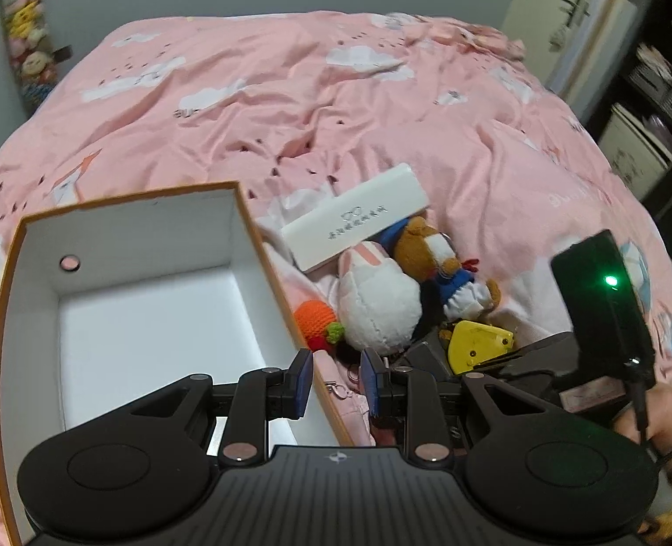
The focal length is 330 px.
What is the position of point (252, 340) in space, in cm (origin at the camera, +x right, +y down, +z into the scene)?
(-7.6, 6.1, 28.5)

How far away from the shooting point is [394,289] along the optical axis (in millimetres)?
266

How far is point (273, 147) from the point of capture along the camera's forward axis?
368mm

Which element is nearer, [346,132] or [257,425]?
[257,425]

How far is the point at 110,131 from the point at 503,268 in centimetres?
52.1

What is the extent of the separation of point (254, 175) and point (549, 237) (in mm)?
301

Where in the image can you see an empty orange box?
(266, 266)

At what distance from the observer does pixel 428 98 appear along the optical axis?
498 millimetres

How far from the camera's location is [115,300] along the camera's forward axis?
0.253 m

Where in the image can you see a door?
(555,34)

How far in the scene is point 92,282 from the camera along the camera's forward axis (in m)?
0.245

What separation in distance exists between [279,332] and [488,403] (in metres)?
0.168

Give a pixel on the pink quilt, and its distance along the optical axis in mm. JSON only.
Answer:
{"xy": [336, 117], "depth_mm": 426}

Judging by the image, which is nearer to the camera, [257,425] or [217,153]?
[257,425]

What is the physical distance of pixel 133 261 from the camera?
25.4 cm

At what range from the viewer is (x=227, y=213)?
0.273 meters

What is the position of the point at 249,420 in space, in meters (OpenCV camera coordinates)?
(-0.021, 0.035, 0.071)

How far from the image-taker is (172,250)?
0.879ft

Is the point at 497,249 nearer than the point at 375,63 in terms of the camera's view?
Yes

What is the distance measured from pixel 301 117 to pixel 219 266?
235 mm
